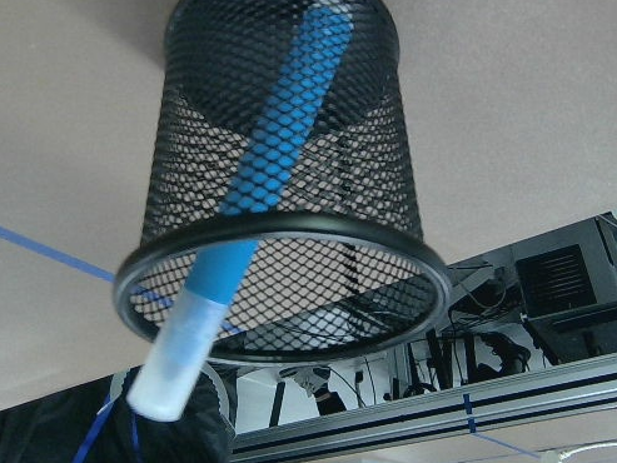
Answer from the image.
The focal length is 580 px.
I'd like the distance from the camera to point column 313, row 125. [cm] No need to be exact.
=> 15 cm from the camera.
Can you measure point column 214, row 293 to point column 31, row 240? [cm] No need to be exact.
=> Approximately 21 cm.
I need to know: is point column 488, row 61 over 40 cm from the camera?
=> No.
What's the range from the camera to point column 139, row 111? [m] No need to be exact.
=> It's 0.23 m away.
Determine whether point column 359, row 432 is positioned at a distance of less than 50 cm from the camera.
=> No.
